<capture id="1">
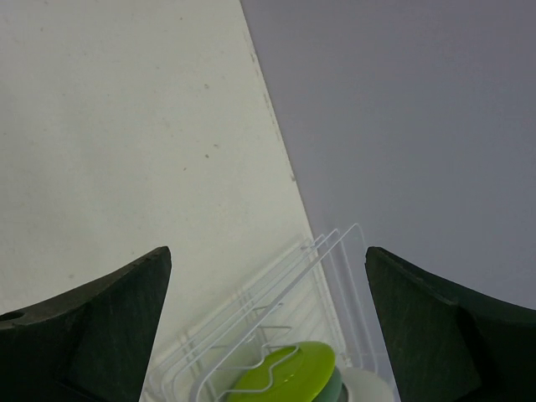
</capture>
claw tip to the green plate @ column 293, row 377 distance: 273 mm
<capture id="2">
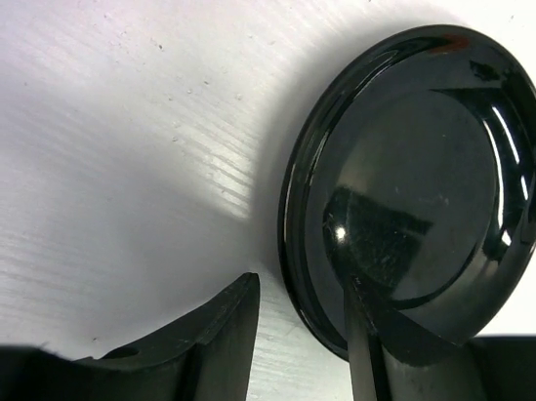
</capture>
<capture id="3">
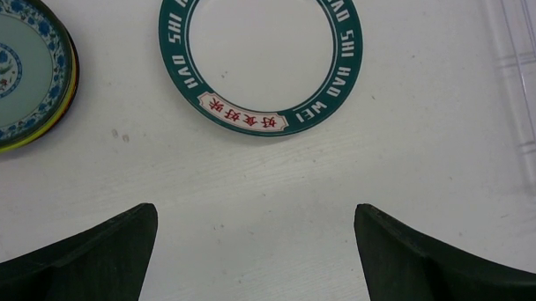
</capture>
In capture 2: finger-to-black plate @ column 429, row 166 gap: 80 mm
